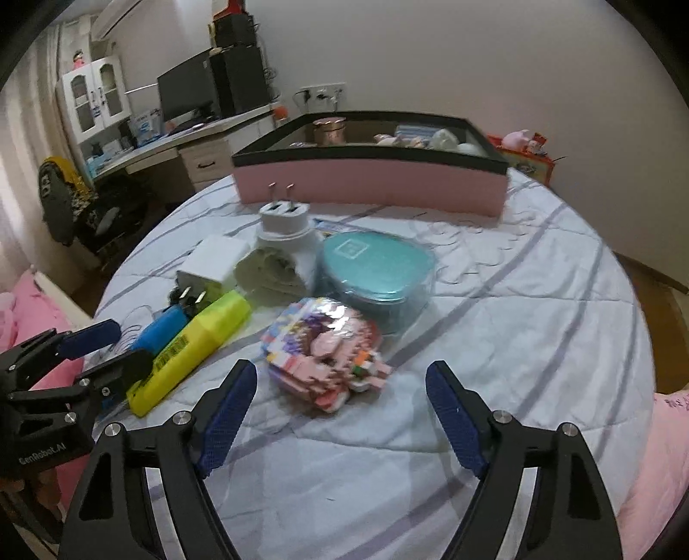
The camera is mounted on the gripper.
Q1. Let me know the depth of the spot at (355,482). [centimeters]
A1. Somewhere near 8.9 cm.

Q2. Distance of the spot at (322,394) relative to the spot at (252,214), in centimeters?
A2. 20.4 cm or so.

Q3. The spot at (428,92) farther than the spot at (435,213) by, in centimeters?
A3. 71.6 cm, approximately.

